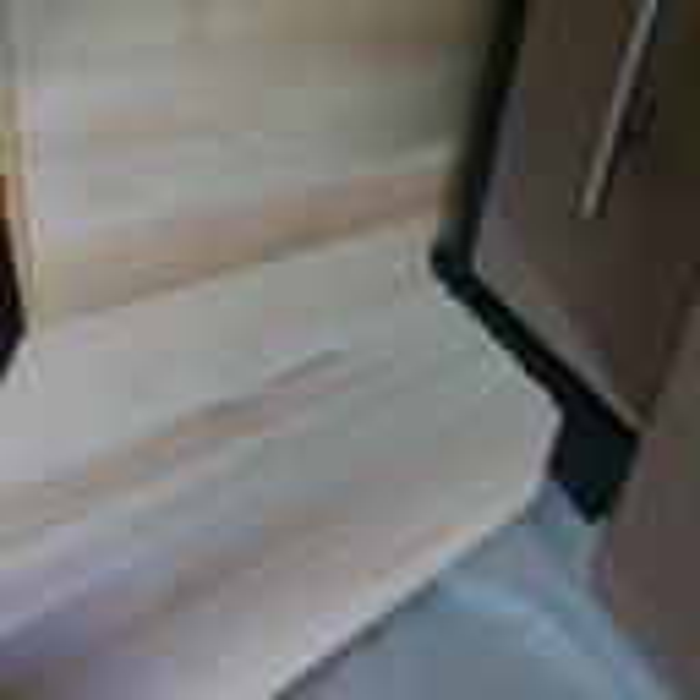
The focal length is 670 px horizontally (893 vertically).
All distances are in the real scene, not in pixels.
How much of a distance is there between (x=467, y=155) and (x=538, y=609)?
45.7 cm

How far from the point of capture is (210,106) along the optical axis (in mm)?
346

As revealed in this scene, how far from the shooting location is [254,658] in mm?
560

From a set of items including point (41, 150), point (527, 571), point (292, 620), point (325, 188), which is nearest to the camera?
point (41, 150)

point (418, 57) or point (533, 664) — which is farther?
point (533, 664)

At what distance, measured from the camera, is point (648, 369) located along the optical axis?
414mm

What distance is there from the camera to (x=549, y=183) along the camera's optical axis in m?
0.447

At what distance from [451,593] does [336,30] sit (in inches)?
20.85

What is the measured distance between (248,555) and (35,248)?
0.815 feet

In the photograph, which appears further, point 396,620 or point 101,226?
point 396,620

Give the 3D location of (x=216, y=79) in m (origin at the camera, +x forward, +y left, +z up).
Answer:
(0.344, 0.068, 0.102)

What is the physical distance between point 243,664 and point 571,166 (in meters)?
0.380

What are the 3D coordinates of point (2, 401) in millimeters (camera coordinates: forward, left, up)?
(329, 168, -19)

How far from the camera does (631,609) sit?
0.330 m

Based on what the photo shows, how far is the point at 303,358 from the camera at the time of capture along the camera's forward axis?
0.461m

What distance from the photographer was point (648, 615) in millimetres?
323

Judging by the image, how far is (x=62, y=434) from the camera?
1.172ft

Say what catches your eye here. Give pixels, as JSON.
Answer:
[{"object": "silver handle", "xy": [615, 123]}]
